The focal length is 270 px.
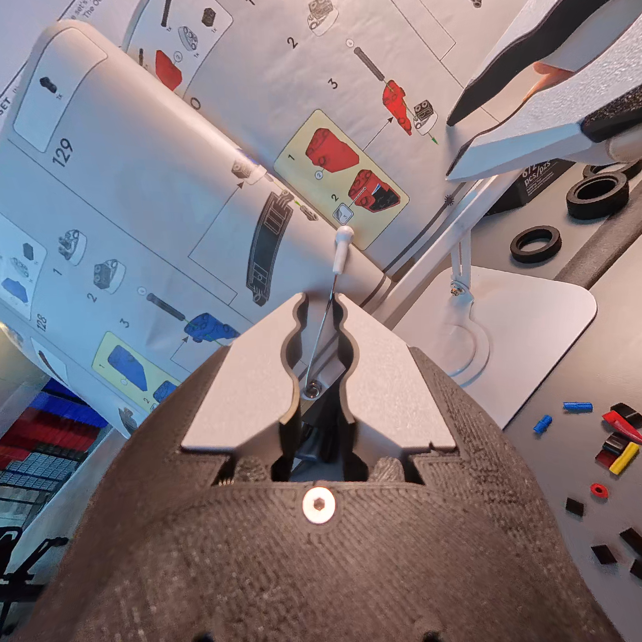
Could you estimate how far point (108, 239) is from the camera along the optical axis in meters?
0.134

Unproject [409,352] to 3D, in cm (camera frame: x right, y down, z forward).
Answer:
(3.1, 1.1, 9.4)

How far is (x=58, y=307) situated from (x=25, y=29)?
15.3 cm

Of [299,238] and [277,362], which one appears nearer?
[277,362]

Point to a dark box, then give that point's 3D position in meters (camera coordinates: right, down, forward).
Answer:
[542, 180], at (0.266, -0.169, 0.324)

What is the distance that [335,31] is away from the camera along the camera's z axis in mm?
144

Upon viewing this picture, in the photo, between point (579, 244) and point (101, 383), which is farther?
point (579, 244)

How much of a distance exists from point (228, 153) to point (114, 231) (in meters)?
0.068

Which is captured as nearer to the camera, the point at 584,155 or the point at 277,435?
the point at 277,435

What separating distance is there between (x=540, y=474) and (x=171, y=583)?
0.830 feet

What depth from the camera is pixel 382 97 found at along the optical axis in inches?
5.99

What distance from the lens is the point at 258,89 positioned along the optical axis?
0.143 meters

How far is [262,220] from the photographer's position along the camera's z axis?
5.41 inches

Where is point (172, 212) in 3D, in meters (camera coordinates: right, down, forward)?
(-0.073, -0.053, 0.132)

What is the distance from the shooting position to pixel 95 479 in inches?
118.63

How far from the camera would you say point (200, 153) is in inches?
5.12

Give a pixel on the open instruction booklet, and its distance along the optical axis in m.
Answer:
(174,173), 0.129 m

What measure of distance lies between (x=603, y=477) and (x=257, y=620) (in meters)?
0.248

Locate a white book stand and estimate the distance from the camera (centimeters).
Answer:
(521,330), 25.8 centimeters

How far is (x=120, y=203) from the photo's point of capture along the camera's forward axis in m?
0.130
